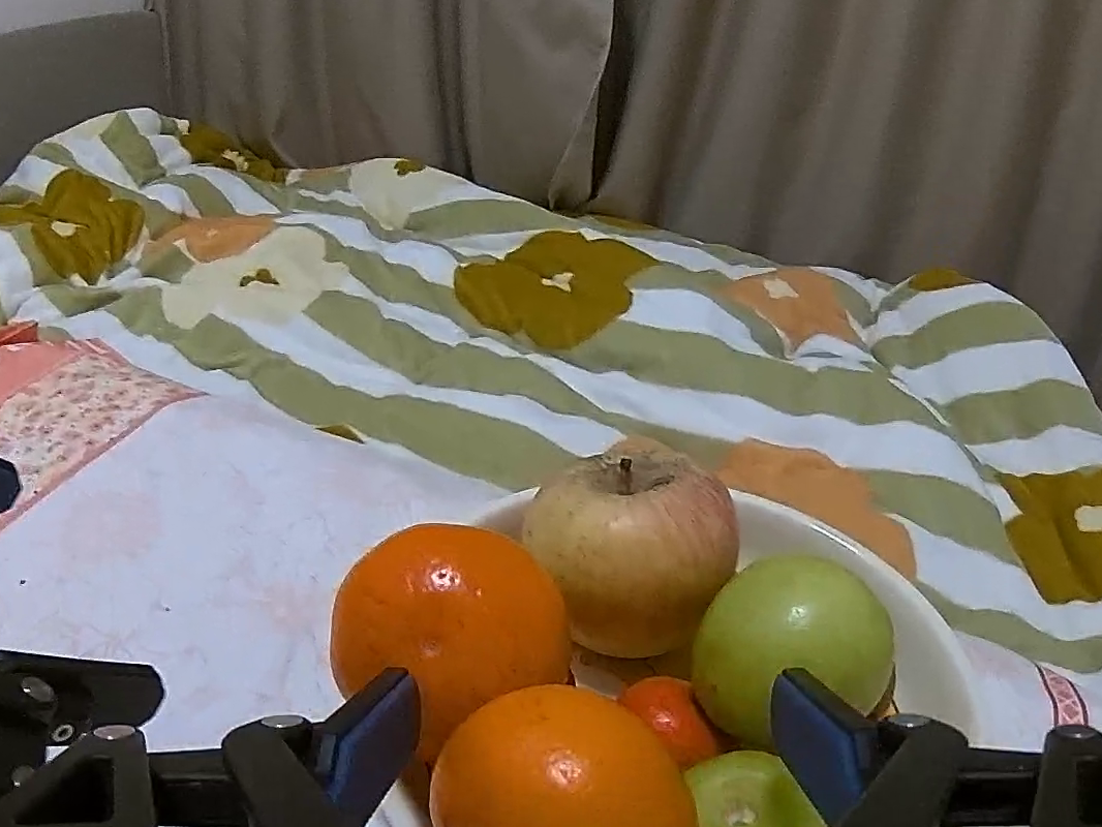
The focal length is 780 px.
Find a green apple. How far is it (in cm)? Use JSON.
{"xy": [793, 643], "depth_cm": 19.3}
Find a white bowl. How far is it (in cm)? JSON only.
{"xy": [930, 629], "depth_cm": 25.7}
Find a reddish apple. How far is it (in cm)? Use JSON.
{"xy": [631, 559], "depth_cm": 23.5}
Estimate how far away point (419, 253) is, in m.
1.023
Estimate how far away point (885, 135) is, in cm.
110.4
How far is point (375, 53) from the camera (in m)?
1.260
